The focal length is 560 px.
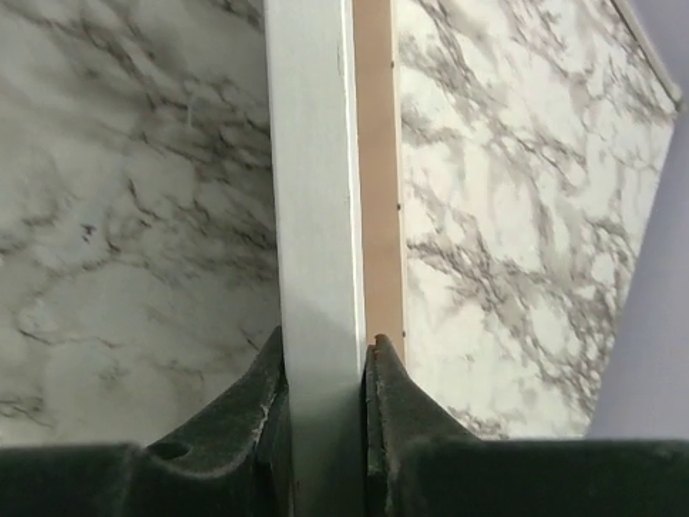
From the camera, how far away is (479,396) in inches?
20.59

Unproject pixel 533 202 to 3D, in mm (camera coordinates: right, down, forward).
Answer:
(191, -56, 560)

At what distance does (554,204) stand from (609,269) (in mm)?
146

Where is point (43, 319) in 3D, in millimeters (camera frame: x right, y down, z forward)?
(-161, 33, 301)

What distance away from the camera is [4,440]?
0.293m

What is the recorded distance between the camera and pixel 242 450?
7.4 centimetres

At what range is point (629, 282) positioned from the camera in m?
0.696

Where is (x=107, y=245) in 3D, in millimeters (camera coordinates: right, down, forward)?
(-133, -7, 319)

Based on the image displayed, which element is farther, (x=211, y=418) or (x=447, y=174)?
(x=447, y=174)

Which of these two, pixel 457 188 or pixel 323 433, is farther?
pixel 457 188

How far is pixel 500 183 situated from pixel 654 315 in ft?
1.065

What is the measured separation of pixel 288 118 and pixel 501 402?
0.495 m

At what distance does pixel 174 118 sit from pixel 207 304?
11.4 cm

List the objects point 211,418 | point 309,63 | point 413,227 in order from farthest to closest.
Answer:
point 413,227 → point 309,63 → point 211,418

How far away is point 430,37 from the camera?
462mm

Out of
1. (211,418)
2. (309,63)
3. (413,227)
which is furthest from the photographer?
(413,227)

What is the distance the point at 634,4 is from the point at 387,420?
75.3 cm

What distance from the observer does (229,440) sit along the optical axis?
0.079 meters

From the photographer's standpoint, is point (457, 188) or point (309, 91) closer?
point (309, 91)

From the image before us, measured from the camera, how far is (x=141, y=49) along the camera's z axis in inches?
12.81

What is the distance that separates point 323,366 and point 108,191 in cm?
25.1

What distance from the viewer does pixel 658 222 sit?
0.741m

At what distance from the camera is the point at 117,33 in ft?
1.040
